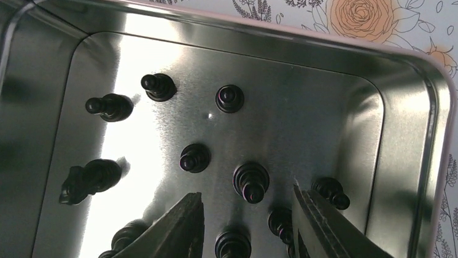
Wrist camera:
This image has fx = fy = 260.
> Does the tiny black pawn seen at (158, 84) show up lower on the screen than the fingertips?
No.
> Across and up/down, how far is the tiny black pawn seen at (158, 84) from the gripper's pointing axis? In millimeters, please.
Left: 48 millimeters, up: 29 millimeters.
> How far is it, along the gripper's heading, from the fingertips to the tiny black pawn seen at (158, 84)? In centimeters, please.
4.9 centimeters.
